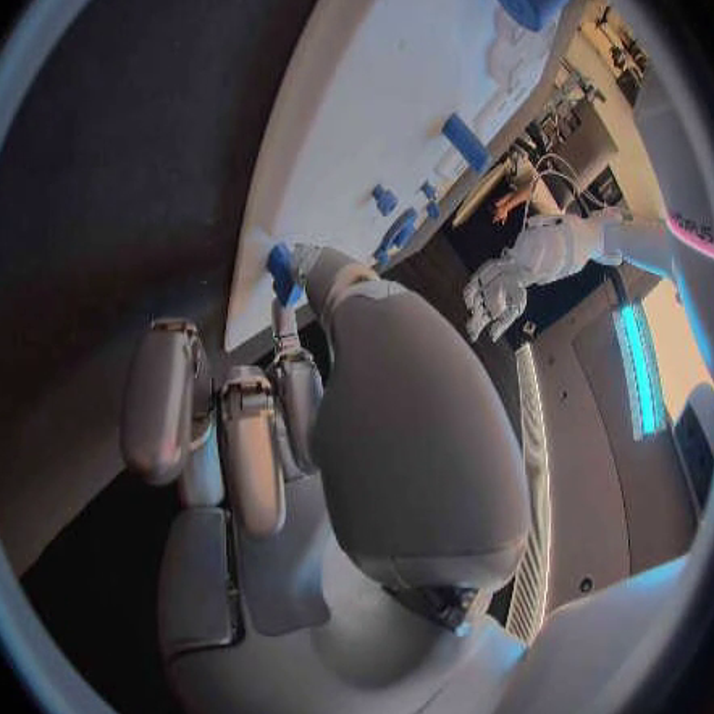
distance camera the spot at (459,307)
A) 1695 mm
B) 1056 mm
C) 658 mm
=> A
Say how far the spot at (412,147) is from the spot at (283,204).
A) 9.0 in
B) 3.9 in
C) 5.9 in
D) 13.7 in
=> B
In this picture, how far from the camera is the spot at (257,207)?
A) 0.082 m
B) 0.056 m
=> A
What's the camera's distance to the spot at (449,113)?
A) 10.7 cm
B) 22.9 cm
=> A
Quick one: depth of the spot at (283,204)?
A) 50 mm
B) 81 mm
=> B
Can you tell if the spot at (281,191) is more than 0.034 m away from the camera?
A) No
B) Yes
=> B
